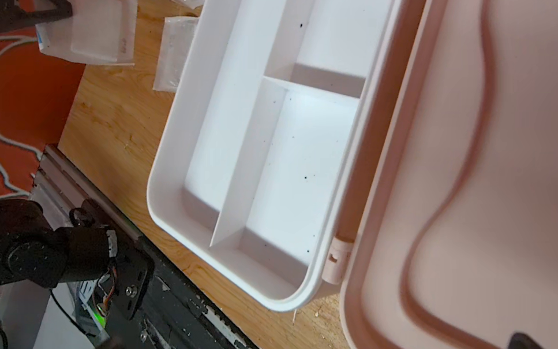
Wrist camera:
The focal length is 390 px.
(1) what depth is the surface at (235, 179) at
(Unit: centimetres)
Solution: Somewhere near 25 cm.
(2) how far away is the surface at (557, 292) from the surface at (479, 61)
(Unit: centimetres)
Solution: Estimated: 10 cm.
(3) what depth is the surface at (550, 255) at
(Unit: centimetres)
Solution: Estimated at 16 cm.
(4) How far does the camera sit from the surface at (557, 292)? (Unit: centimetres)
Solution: 16 cm or so.
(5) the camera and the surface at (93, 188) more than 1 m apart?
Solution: no
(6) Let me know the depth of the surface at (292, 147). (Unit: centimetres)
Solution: Somewhere near 24 cm.
